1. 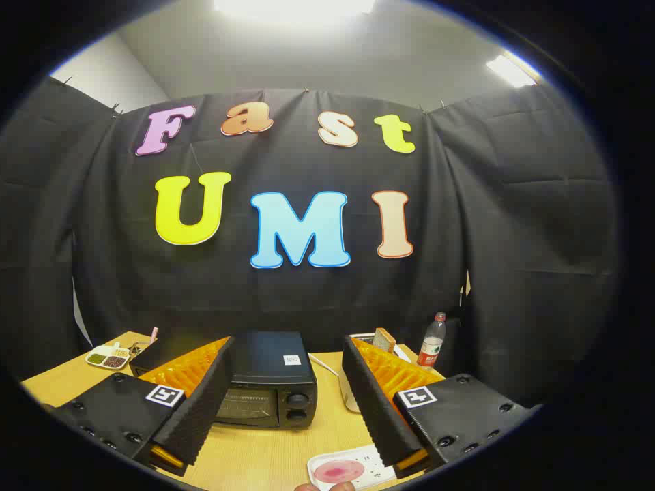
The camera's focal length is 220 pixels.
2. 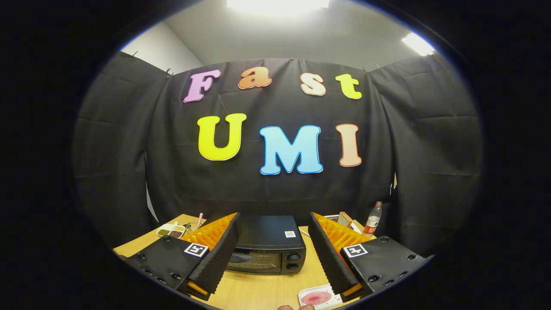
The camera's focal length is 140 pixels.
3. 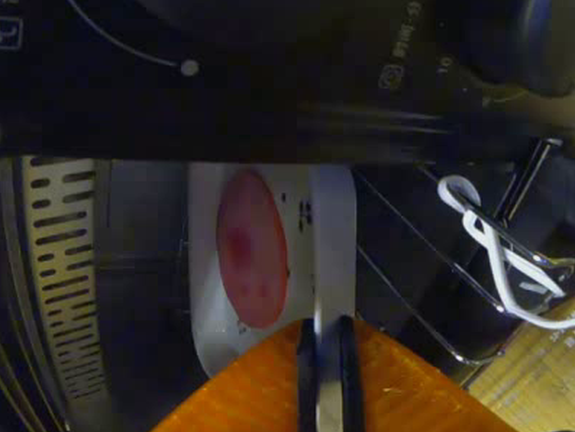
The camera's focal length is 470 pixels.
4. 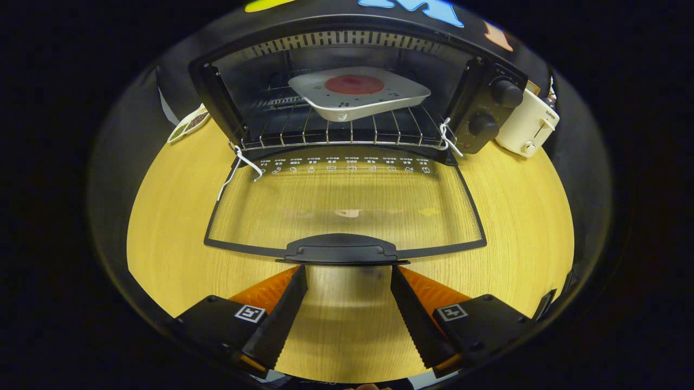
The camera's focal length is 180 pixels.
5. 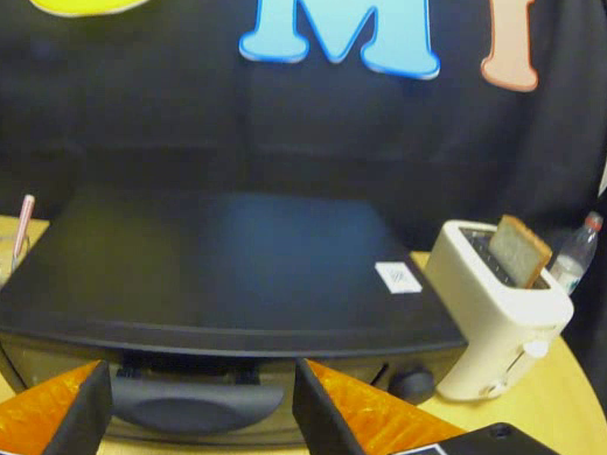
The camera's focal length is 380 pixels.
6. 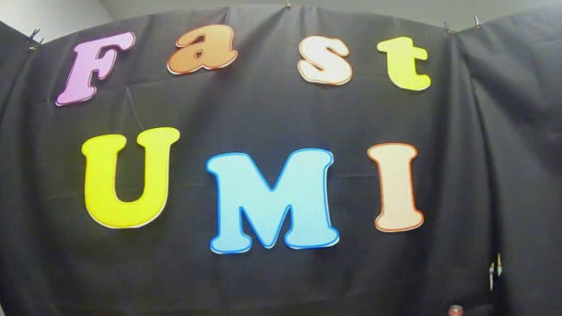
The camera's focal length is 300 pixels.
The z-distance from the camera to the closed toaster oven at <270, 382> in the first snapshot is 262 millimeters.
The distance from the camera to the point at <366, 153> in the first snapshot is 857 millimeters.
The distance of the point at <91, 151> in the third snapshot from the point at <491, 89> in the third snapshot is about 81 millimeters.
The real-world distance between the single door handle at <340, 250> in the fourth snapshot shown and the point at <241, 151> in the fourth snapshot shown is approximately 179 millimeters.
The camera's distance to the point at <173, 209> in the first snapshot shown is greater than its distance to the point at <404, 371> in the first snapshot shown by 547 millimeters.
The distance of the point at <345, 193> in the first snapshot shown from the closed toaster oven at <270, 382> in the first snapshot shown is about 735 millimeters.
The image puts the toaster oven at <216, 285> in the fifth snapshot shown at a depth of 233 millimeters.
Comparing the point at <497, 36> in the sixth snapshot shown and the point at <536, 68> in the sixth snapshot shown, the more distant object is the point at <497, 36> in the sixth snapshot shown.
